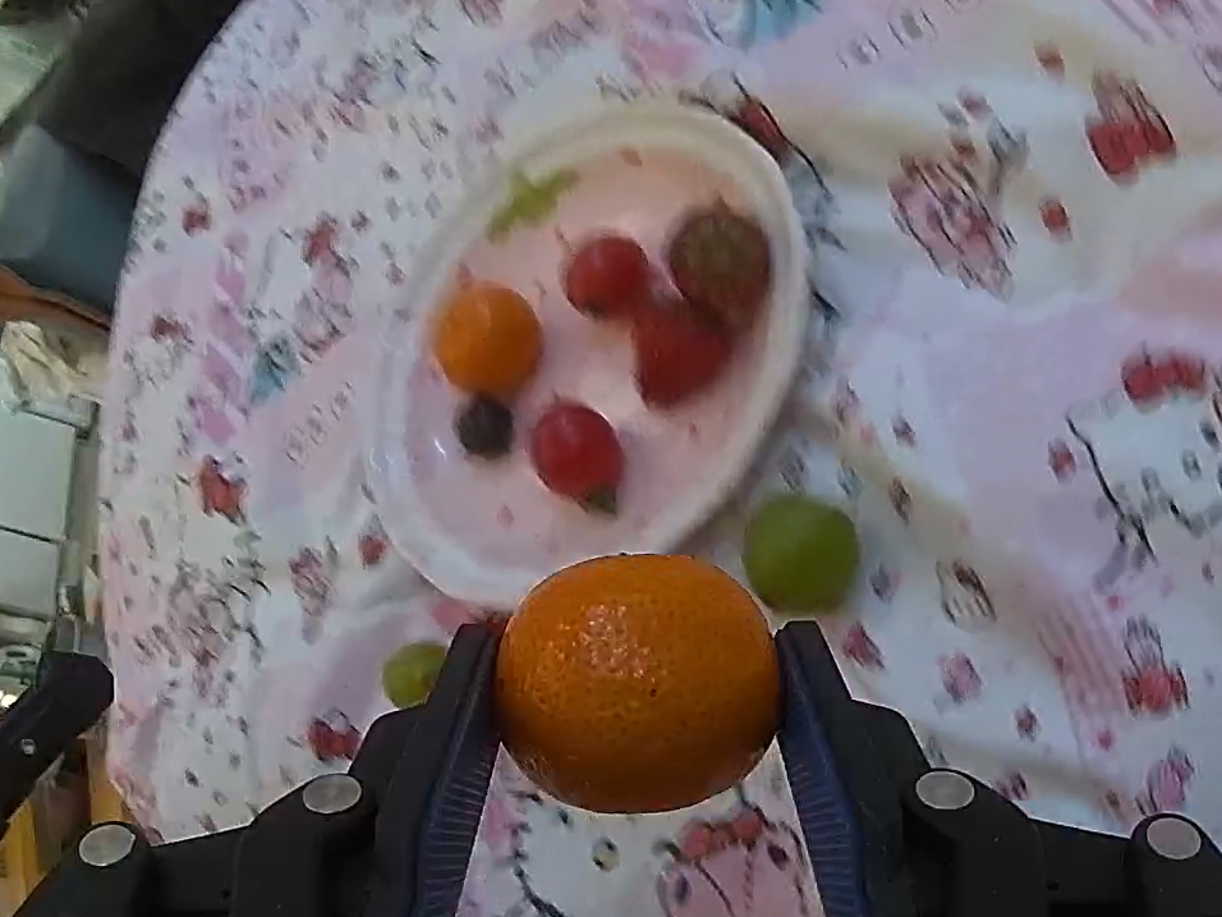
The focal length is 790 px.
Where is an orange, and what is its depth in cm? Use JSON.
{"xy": [638, 669], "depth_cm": 9.8}
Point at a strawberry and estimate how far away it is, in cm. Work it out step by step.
Pixel: (680, 347)
Opposite edges: (682, 301), (682, 400)
Size in the image = 400 - 301 = 99 px
Physical size ~ 3.3 cm
Depth = focal length * physical size / size in the image = 790 * 3.3 / 99 = 26.3 cm
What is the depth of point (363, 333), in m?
0.36
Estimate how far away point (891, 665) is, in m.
0.19
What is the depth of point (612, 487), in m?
0.27
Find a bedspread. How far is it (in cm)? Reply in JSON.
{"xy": [1191, 0], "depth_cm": 16.4}
